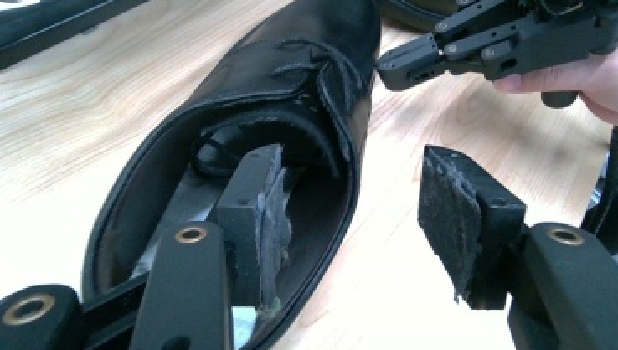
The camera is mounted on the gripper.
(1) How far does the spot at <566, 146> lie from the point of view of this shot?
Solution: Approx. 0.325 m.
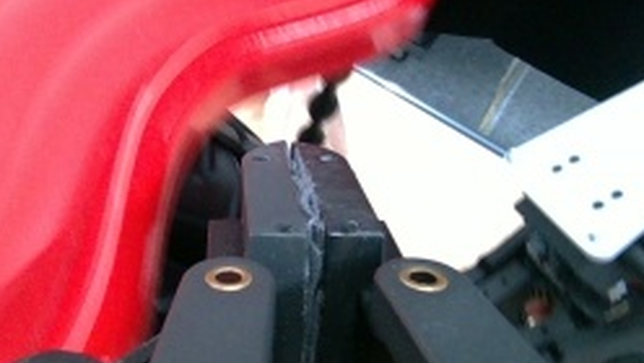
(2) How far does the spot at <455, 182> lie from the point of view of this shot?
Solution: Approx. 0.568 m.
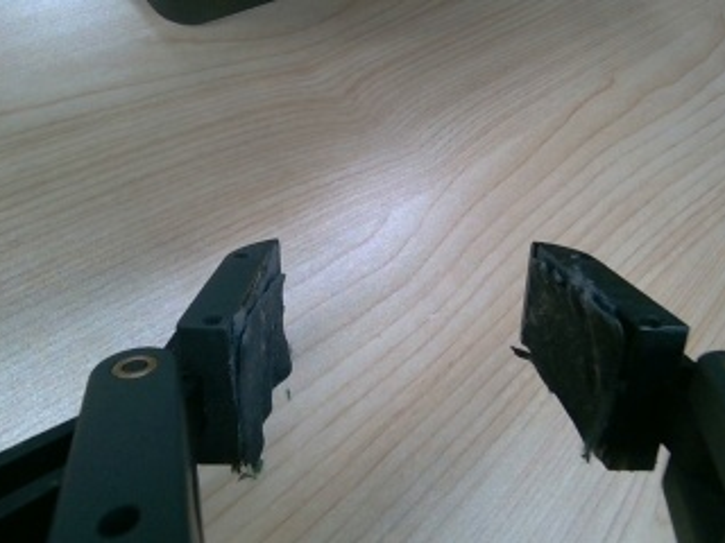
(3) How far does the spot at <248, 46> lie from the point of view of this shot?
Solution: Approx. 0.177 m.
